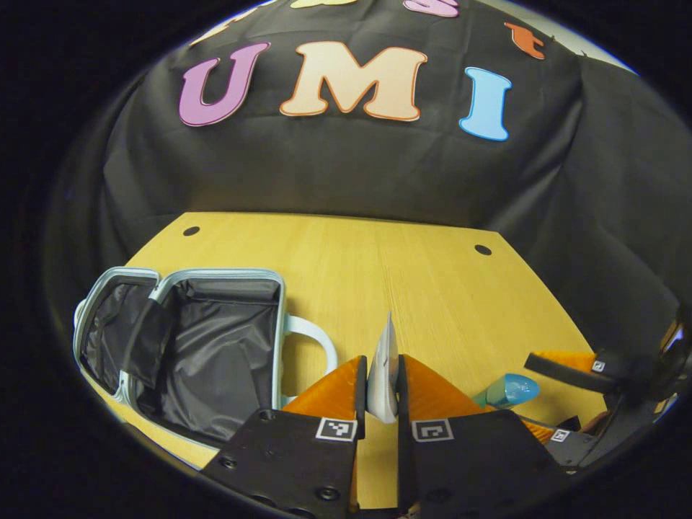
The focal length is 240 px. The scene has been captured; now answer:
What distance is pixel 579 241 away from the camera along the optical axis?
0.46 metres

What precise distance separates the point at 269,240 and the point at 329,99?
1.368ft

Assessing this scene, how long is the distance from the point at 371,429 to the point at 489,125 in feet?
2.59

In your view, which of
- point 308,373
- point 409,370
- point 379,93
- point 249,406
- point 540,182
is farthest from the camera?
point 540,182

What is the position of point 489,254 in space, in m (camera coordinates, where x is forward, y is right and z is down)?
(0.551, 0.394, -0.019)

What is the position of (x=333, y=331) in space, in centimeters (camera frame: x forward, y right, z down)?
(33.4, -2.2, 12.4)

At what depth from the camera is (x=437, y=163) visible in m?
0.54

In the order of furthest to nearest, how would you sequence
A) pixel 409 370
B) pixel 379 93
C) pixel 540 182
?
pixel 540 182 → pixel 379 93 → pixel 409 370

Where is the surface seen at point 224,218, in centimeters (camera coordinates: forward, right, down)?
(63.5, -38.0, -14.3)

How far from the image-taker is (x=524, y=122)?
16.16 inches

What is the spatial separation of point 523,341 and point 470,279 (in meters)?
0.20

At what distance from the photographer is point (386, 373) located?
99mm

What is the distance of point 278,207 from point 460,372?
631 millimetres

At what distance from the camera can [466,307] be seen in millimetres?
381

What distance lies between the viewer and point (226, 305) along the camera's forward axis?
0.34m

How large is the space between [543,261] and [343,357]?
757mm

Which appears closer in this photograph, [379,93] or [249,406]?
[249,406]

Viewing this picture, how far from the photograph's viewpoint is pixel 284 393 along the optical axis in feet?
0.79

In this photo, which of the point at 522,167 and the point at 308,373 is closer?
the point at 308,373

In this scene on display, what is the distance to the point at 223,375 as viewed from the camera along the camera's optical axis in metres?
0.24

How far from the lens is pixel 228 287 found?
0.34 m

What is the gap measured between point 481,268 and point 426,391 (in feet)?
1.63

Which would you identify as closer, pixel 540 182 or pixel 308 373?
pixel 308 373
